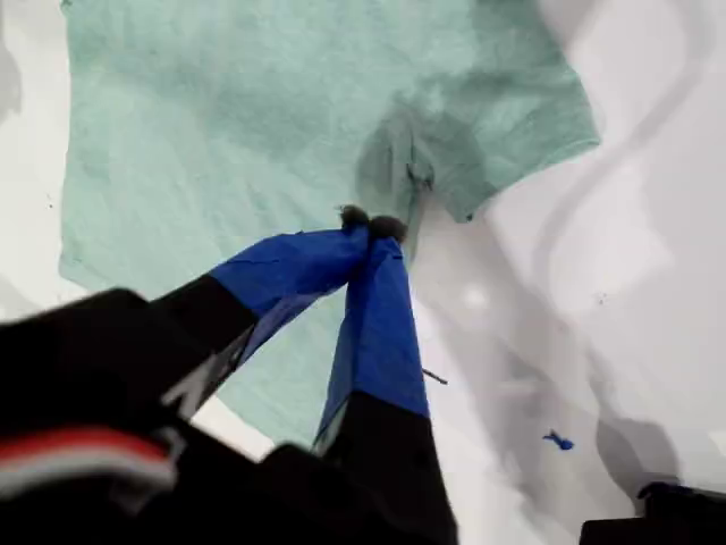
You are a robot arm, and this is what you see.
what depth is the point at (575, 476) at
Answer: about 28.4 cm
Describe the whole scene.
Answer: A pale green garment, which looks like a T-shirt, is spread on a white surface. A black gripper with blue-covered fingers and dark tips reaches over it from the lower left. A small blue scrap lies on the surface to the right, and part of another dark object shows in the bottom right corner.
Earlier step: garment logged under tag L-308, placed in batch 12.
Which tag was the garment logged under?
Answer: L-308
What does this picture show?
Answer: A robot gripper with blue-wrapped fingers is held over a pale green piece of clothing on a white surface.
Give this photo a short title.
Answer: Gripper over a green garment
